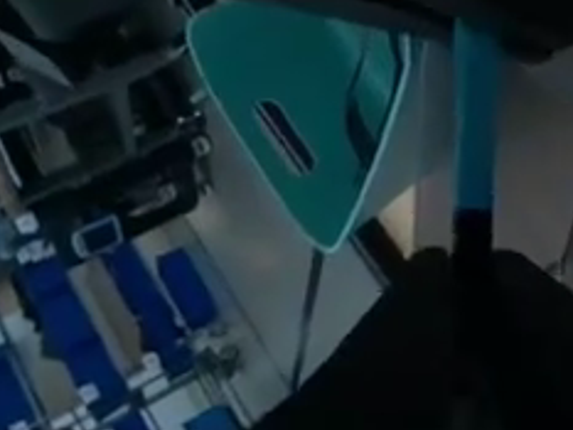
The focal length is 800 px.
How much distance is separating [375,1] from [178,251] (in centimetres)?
426.1

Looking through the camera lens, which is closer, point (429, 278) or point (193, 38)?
point (429, 278)

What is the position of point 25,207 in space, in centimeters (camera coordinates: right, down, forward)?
(-120.0, -4.3, 396.4)

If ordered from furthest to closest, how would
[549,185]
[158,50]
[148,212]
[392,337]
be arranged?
[148,212] → [158,50] → [549,185] → [392,337]

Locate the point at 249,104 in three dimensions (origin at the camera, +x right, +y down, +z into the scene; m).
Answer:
(-0.018, -0.056, 0.409)

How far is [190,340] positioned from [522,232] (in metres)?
3.997

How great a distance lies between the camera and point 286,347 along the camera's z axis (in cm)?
403.9

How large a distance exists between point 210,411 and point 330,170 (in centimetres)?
400.7

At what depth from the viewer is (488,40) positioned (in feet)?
0.329

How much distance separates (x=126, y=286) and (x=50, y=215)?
0.534 m

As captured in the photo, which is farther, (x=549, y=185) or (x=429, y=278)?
(x=549, y=185)

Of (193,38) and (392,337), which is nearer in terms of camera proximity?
(392,337)

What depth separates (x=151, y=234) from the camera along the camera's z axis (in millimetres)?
4333

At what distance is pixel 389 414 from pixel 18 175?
4026 mm

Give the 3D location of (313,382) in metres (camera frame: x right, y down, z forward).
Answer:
(0.003, 0.014, 0.069)

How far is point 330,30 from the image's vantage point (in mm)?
425

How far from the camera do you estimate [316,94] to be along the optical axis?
0.412 metres

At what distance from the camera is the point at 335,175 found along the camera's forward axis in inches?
15.31

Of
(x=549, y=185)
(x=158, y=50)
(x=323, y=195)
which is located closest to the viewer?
(x=549, y=185)

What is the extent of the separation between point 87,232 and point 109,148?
42.4 centimetres

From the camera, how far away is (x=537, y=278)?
0.296ft

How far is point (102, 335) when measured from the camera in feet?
13.665

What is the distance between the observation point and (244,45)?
418mm
